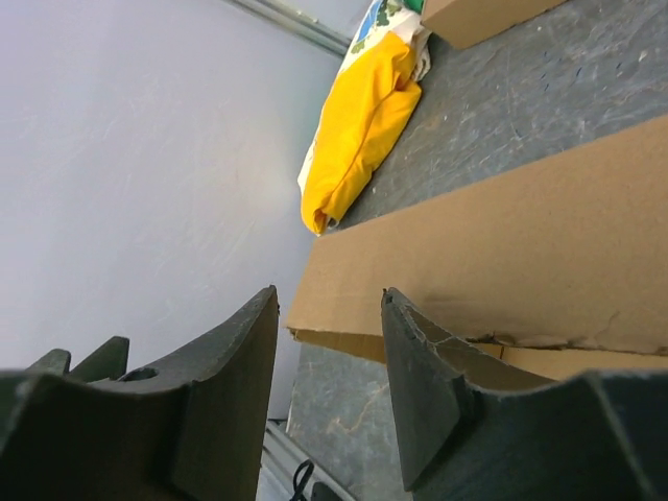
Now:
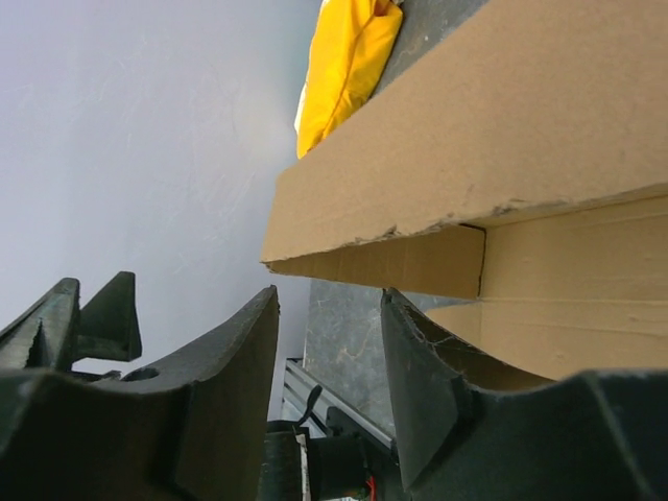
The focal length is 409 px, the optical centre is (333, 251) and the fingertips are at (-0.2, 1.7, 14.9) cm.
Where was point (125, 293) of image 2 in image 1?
[117, 361]
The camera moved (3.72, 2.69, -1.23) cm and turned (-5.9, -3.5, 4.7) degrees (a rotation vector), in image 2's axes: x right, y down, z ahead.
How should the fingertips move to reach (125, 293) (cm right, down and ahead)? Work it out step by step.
Match in image 1: (117, 361)
Lens distortion: small
With the camera's turn undone = (117, 361) rotated by (5.9, 3.5, -4.7) degrees = (160, 330)
Parallax in y = 330 − 293 = 37 px
Pixels from centre = 330 − 251 = 79 px
Depth = (focal length × move down − pixels from centre × move ahead) ÷ parallax = (409 × 2.69 − 79 × (-1.23)) ÷ 37 = (1100.21 − (-97.17)) ÷ 37 = 1197.38 ÷ 37 = 32.4 cm
Right of the camera = (x − centre x) × depth ÷ focal length = (125 − 333) × 32.4 ÷ 409 = -16.5 cm
Down from the camera = (y − centre y) × depth ÷ focal length = (293 − 251) × 32.4 ÷ 409 = 3.3 cm
From the fingertips = (right, down, depth) − fingertips = (-16.5, 3.3, 32.4) − (-0.2, 1.7, 14.9) = (-16.3, 1.6, 17.5) cm
Would the fingertips close on that exact spot? no
